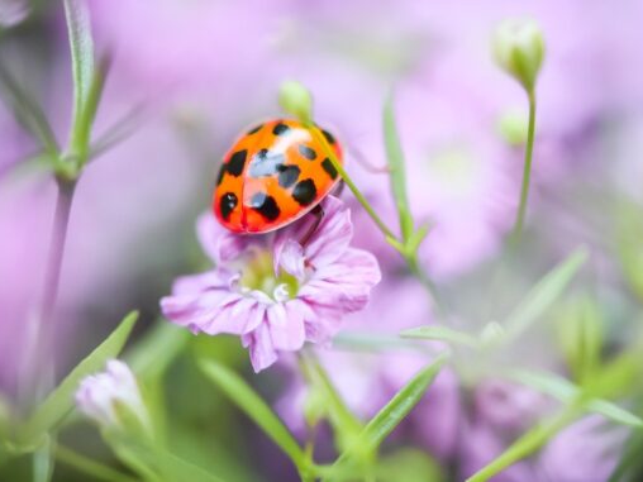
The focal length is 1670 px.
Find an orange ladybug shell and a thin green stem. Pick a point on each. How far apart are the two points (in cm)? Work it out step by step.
Orange ladybug shell: pixel (275, 176), depth ≈ 7.9 cm
Thin green stem: pixel (49, 299), depth ≈ 7.7 cm
Difference in the image plane ≈ 1.2 cm
Depth difference = 7.9 − 7.7 = 0.2 cm
Straight-line distance = √(difference in the image plane² + depth difference²) = √(1.2² + 0.2²) = 1.2 cm
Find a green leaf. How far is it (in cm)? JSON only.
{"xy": [396, 171], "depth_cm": 7.9}
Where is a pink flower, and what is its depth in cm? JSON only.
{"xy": [275, 284], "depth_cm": 7.9}
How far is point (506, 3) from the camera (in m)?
0.114
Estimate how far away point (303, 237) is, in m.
0.078
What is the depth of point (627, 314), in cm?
9.8
